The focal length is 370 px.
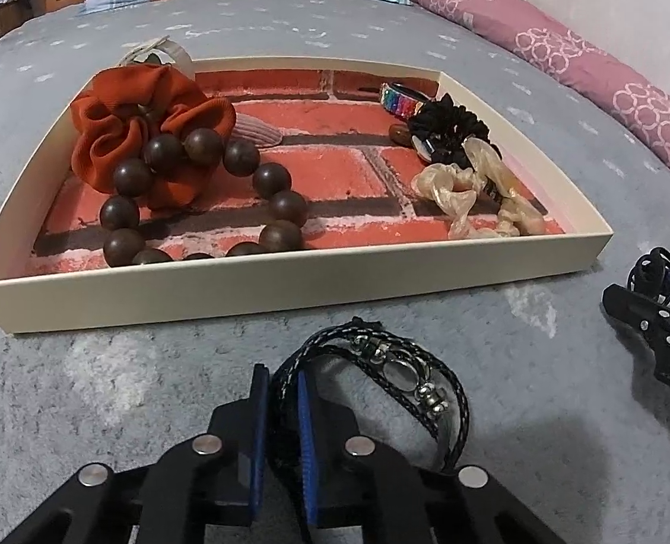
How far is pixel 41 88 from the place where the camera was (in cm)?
30.0

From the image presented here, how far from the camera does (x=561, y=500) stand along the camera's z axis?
105 millimetres

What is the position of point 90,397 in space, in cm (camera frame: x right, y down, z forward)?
(-8.8, 4.6, 10.6)

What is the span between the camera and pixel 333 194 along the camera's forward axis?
0.659ft

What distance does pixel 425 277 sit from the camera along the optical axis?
0.151m

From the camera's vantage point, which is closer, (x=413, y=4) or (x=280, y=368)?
(x=280, y=368)

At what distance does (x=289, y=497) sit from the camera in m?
0.099

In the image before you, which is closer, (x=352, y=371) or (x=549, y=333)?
(x=352, y=371)

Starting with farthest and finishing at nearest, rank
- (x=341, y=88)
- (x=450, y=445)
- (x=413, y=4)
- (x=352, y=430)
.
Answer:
(x=413, y=4) > (x=341, y=88) > (x=450, y=445) > (x=352, y=430)

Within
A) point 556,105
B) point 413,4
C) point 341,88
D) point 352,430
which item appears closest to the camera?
point 352,430

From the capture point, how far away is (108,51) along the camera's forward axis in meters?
0.406

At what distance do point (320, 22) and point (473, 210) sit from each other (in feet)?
2.011

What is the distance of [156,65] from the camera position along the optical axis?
0.531ft

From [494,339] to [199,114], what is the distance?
17.9 centimetres

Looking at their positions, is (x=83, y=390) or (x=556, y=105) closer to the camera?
(x=83, y=390)

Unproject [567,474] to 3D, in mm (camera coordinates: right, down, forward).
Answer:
(102, 82, 114)

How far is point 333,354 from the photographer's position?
13.4 centimetres

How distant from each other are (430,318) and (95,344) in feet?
0.463

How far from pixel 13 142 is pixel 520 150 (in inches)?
16.68

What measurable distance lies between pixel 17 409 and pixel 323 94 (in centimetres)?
32.0

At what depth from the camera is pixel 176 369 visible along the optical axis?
0.122 meters

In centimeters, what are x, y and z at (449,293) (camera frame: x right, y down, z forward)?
(5.5, 1.0, 17.0)

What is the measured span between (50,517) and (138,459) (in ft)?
0.190
